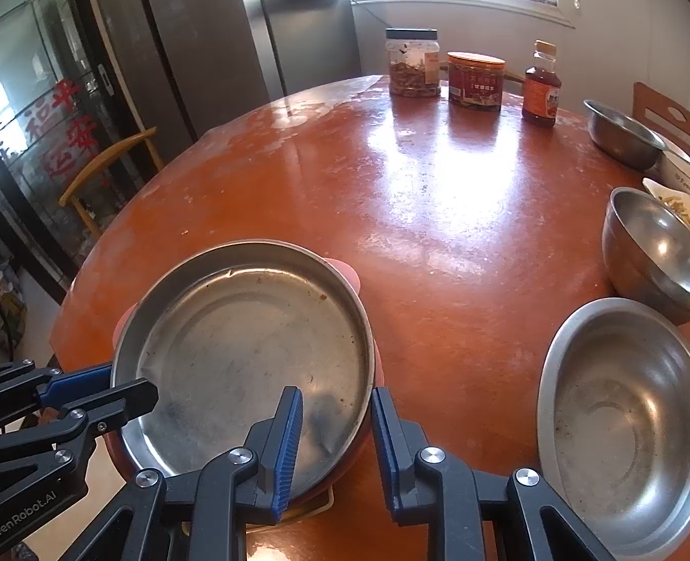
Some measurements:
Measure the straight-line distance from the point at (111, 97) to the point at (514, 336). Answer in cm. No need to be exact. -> 188 cm
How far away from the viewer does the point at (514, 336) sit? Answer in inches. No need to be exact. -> 7 in
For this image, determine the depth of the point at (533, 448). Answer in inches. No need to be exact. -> 5 in
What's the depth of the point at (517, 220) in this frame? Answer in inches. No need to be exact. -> 9 in
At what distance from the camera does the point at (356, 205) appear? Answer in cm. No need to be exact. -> 27 cm
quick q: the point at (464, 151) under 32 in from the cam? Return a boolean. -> true
